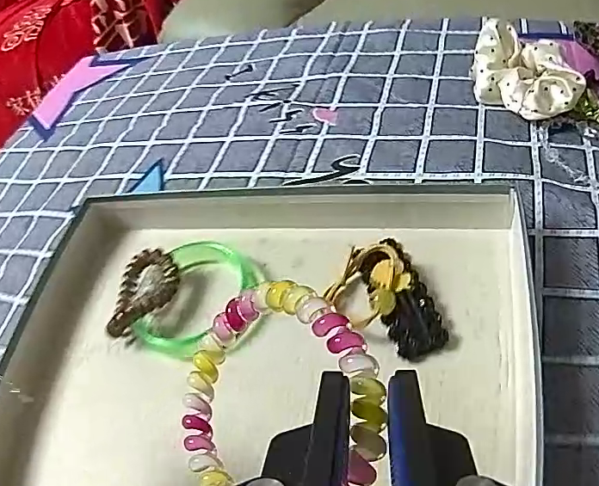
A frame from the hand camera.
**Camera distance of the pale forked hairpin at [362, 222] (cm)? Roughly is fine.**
Not in the image.

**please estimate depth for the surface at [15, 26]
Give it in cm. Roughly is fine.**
About 116 cm.

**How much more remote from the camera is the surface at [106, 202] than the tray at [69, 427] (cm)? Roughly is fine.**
About 8 cm.

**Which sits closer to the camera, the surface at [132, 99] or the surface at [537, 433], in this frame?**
The surface at [537, 433].

